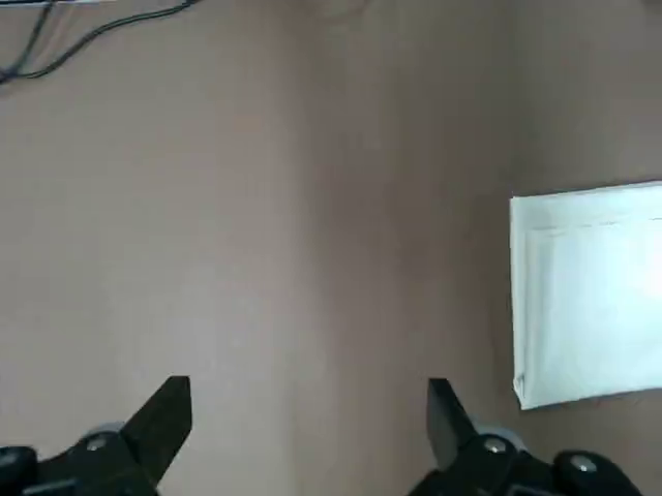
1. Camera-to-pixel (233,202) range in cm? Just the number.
45.4
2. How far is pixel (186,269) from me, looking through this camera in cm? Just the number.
45.7
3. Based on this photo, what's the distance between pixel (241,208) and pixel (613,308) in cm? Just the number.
46.4
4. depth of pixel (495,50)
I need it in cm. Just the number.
45.9
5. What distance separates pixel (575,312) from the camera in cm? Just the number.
48.6
